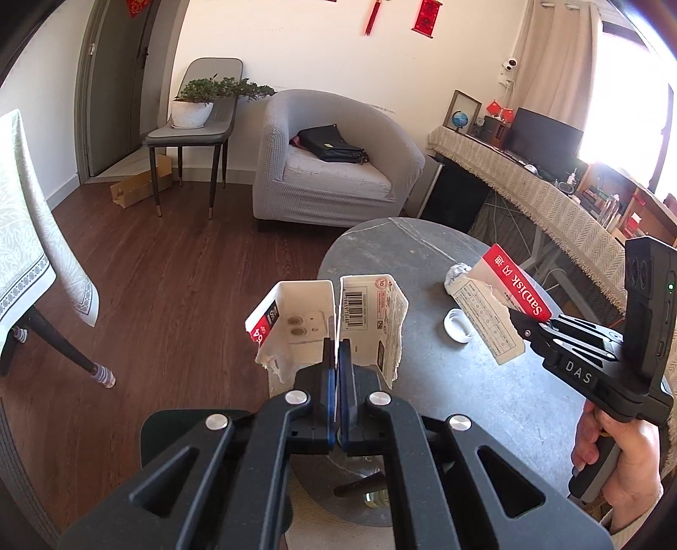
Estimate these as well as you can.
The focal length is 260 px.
(1) Estimate the camera's range to the point at (343, 237). Give it in centimetres. Answer in JSON.
Solution: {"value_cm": 33.2}
(2) Report the point-to-point distance between the point at (392, 79) and the point at (297, 490). Give it in centimetres. Answer in JSON.
Solution: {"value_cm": 192.5}
(3) What is the depth value of the point at (453, 358)? Give it in centimetres. Answer in JSON.
Solution: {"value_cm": 22.7}
(4) Could you estimate how far the point at (392, 79) is from the camera? Give it in centimetres. Answer in JSON.
Solution: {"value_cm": 120.5}
(5) What's the camera depth reading for the point at (393, 398)? Give it in centimetres. Answer in JSON.
Solution: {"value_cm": 7.9}
(6) Could you estimate how far the point at (430, 462) is from the camera? Give it in centimetres. Answer in JSON.
Solution: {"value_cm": 5.1}
(7) What's the camera-distance offset of the point at (297, 490) beyond the point at (444, 320)? Give it in centimetres. Answer in JSON.
Solution: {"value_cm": 20.3}
